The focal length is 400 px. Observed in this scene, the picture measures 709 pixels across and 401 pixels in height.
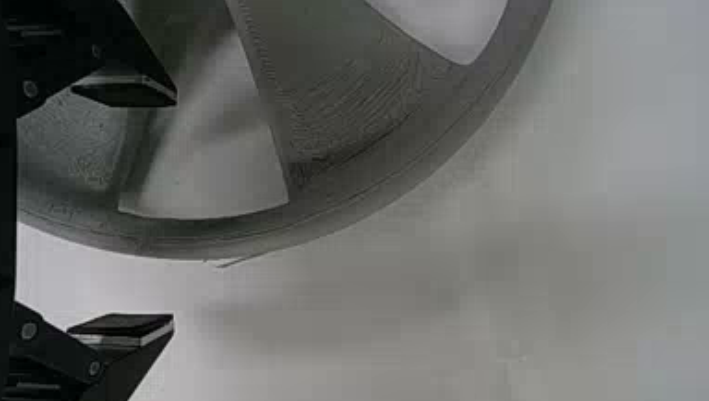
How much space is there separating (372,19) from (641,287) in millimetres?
175

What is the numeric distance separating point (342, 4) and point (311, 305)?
0.135 metres

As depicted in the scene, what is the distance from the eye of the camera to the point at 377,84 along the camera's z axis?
0.560 ft

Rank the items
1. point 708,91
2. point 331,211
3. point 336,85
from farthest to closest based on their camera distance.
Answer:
point 708,91 > point 336,85 > point 331,211

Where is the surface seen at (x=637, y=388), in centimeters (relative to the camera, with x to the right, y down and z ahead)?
(13.3, 8.8, 18.4)

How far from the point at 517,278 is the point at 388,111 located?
0.099m

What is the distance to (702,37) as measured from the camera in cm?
19.2

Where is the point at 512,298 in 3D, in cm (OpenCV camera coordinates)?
(7.4, 4.6, 18.7)

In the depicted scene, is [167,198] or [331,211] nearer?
[331,211]

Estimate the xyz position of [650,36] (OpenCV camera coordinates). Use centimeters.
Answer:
(14.2, -7.9, 19.3)

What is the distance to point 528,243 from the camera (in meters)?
0.188

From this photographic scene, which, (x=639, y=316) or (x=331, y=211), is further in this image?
(x=639, y=316)

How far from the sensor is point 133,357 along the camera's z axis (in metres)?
0.119

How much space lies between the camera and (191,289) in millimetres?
190

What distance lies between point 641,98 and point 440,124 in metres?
0.115

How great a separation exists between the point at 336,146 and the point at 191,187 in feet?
0.244

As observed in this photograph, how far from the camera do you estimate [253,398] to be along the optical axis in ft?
0.610

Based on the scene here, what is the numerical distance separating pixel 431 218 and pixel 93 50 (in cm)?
14.4

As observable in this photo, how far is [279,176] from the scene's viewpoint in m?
0.187

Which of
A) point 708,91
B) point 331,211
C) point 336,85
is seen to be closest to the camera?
point 331,211

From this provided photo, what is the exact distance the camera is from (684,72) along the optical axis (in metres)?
0.191

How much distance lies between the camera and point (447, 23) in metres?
0.191
